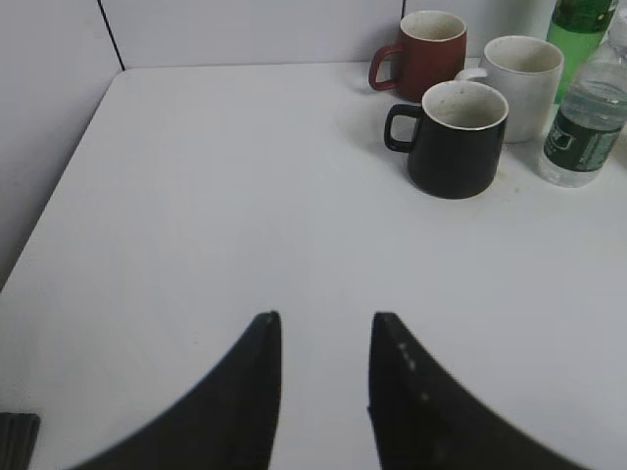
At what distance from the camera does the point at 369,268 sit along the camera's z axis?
16.92 inches

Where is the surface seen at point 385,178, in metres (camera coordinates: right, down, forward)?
(0.077, -0.043, 0.513)

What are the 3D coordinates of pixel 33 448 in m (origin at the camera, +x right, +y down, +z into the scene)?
(-0.192, 0.158, 0.332)

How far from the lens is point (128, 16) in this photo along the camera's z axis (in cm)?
63.6

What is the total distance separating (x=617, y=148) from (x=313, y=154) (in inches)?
13.10

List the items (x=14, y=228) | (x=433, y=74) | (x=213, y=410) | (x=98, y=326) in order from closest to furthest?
(x=213, y=410) < (x=98, y=326) < (x=14, y=228) < (x=433, y=74)

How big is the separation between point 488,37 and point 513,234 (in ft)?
1.131

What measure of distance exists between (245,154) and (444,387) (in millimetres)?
487

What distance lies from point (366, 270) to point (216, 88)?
0.360 meters

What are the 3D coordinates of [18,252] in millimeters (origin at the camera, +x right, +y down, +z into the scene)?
(-317, 36, 522)

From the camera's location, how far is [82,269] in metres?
0.439

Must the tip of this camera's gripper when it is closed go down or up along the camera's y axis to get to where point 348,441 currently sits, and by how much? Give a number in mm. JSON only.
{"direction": "down", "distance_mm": 116}

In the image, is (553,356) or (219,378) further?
(553,356)

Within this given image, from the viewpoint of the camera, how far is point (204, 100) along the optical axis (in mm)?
629

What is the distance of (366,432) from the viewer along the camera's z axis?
334 mm

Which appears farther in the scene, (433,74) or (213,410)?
(433,74)

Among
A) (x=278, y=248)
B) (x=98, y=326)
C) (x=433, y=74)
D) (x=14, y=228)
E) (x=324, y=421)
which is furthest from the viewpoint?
(x=433, y=74)

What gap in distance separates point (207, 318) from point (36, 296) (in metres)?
0.154

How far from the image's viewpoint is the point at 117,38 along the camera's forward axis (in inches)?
25.87

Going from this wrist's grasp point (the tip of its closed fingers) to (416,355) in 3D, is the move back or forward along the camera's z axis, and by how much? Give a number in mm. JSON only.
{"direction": "back", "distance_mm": 26}

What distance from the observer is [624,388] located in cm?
34.8

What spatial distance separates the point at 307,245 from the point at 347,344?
0.108 m

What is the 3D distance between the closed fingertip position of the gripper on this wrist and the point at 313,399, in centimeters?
24.9

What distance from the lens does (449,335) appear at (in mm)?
382

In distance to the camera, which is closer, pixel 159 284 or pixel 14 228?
pixel 159 284

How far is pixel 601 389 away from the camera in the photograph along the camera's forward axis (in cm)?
34.8

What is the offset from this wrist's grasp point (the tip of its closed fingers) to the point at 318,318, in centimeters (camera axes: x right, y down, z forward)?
(0.2, 4.7, 27.6)
